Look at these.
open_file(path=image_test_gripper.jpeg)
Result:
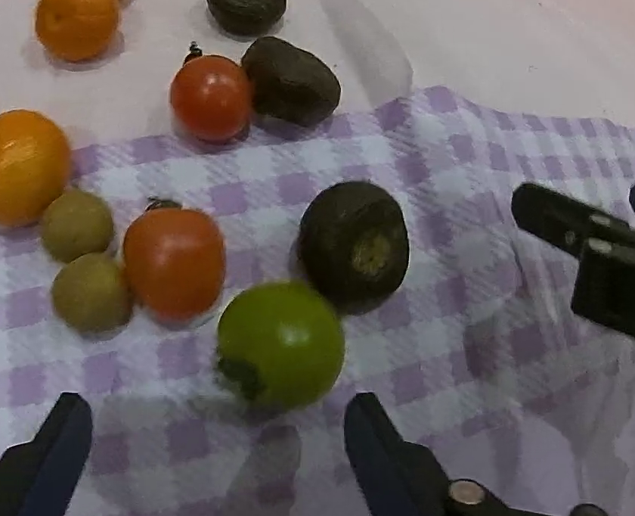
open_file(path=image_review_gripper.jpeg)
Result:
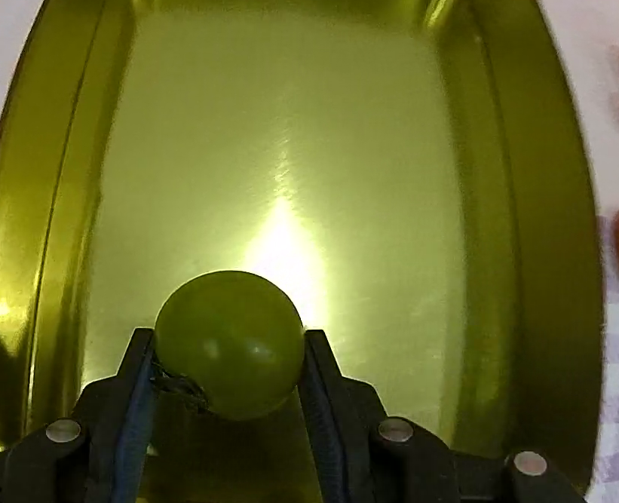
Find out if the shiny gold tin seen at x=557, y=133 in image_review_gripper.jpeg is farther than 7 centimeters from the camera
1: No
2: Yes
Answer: 2: Yes
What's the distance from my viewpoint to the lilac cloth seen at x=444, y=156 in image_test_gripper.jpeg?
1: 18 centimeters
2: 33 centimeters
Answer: 1: 18 centimeters
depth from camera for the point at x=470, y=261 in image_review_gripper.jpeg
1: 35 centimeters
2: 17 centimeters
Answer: 2: 17 centimeters
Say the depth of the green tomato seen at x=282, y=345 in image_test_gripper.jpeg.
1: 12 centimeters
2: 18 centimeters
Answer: 1: 12 centimeters
